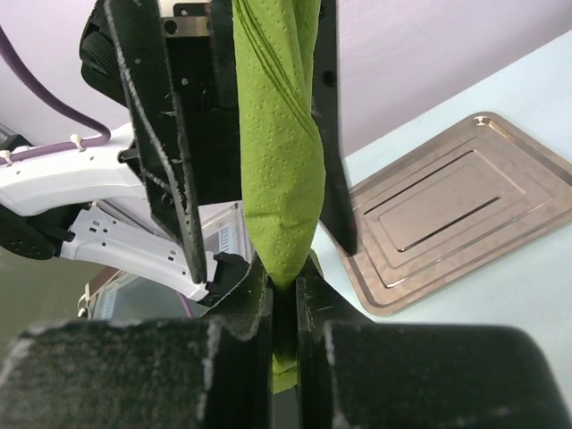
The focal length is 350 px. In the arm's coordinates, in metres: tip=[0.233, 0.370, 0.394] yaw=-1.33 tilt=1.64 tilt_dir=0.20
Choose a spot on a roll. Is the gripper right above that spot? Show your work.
Roll: at (279, 161)
Spot straight below the gripper: below the picture
Offset right in the picture ≈ 0.027 m
Offset up in the picture ≈ -0.011 m (as if seen from straight overhead; perspective puts the point's pixel above the landing spot)
Picture right, in the arm's axes = (cos(yaw), sin(yaw)) = (cos(-1.33), sin(-1.33)) = (0.238, -0.971)
Picture up, in the arm's axes = (-sin(yaw), cos(yaw)) = (0.971, 0.238)
Move = offset right × picture right + offset up × picture up = 0.027 × (0.238, -0.971) + (-0.011) × (0.971, 0.238) = (-0.004, -0.029) m
Target = tip + move = (0.233, 0.370) + (-0.004, -0.029) = (0.229, 0.341) m
Distance to move = √((-0.004)² + (-0.029)²) = 0.029 m
Lined up (within 0.02 m)? 0.029 ≥ 0.02, so no
